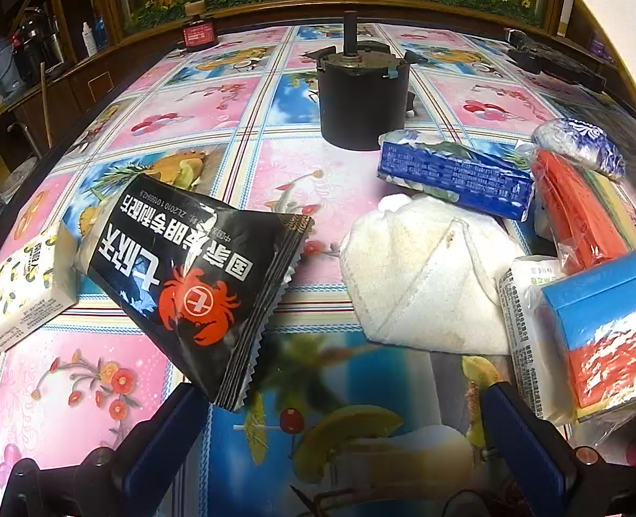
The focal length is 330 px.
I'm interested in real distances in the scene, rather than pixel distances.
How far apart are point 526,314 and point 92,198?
0.259m

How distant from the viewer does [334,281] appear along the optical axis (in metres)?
0.138

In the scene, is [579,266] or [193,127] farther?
[193,127]

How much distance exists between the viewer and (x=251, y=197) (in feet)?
0.574

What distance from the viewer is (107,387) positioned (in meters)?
0.111

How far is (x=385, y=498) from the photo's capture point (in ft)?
0.271

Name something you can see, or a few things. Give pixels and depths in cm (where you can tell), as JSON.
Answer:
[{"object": "red crab logo", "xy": [190, 287], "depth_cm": 10.1}, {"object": "blue tissue pack", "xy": [457, 175], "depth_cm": 13.0}, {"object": "black cylindrical pot", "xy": [364, 94], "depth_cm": 16.8}, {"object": "lemon-print tissue pack", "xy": [24, 287]}, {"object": "floral tablecloth", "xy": [94, 383], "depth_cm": 11.2}, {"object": "folded white towel", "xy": [425, 276], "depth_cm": 11.6}]

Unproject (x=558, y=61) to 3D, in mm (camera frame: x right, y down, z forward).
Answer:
(351, -316, 335)

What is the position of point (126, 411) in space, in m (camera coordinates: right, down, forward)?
(-0.077, 0.058, 0.105)

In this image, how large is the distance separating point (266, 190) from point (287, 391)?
0.360ft

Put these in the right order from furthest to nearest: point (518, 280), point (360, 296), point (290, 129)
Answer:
point (290, 129)
point (360, 296)
point (518, 280)

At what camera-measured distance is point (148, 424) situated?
75 mm

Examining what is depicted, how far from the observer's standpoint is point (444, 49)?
37.0cm

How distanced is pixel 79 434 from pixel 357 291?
135 millimetres

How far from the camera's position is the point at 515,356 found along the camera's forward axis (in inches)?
3.91

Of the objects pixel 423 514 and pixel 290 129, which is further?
pixel 290 129

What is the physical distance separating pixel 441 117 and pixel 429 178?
127mm

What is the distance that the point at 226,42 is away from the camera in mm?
446
